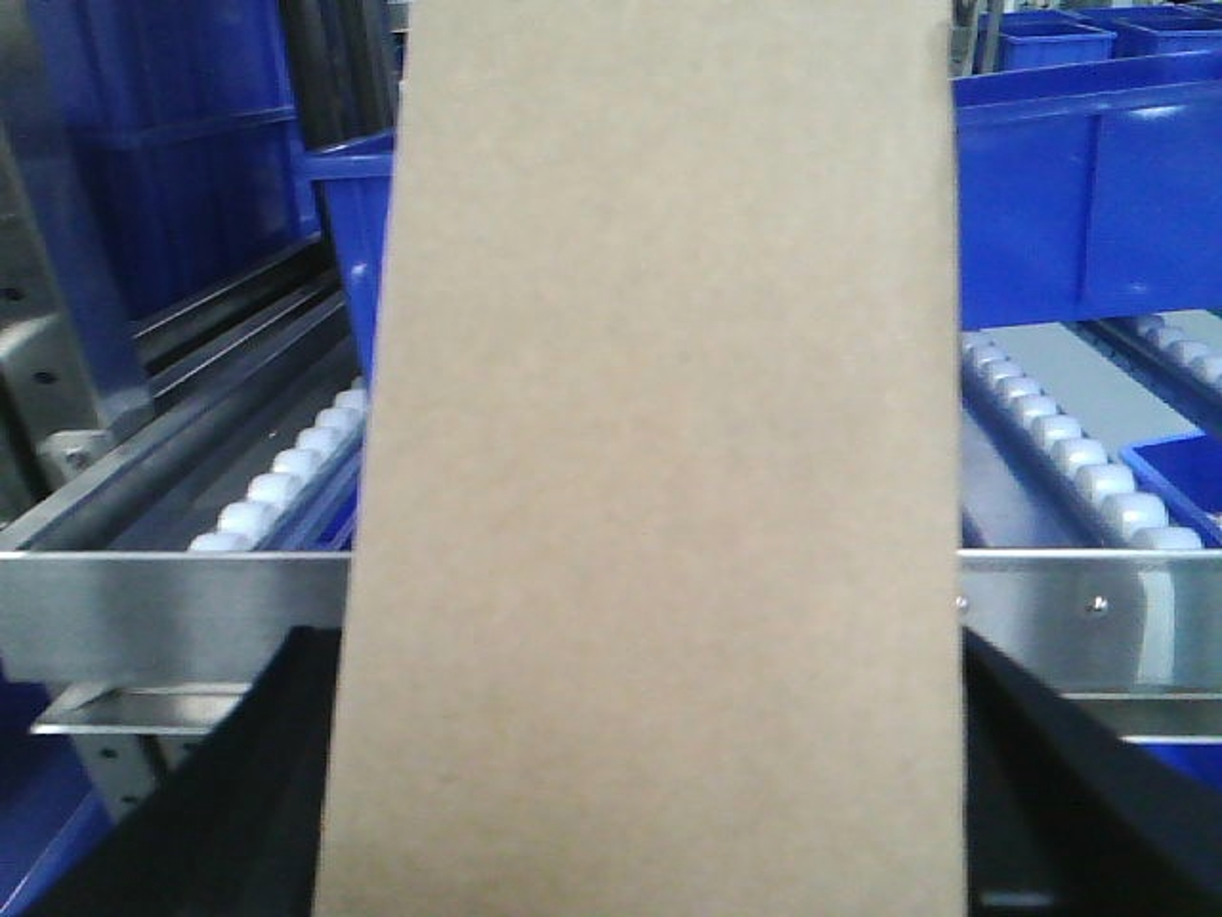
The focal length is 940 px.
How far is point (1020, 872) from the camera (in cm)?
8.3
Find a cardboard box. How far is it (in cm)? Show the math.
Position in the image: (652, 461)
Opposite edges: (367, 458), (957, 458)
Size in pixels = 957 - 367 = 590 px
Physical size ≈ 5.1 cm
Depth = focal length × physical size / size in pixels = 940 × 5.1 / 590 = 8.1 cm
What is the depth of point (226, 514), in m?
0.514
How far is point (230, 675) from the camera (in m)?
0.466
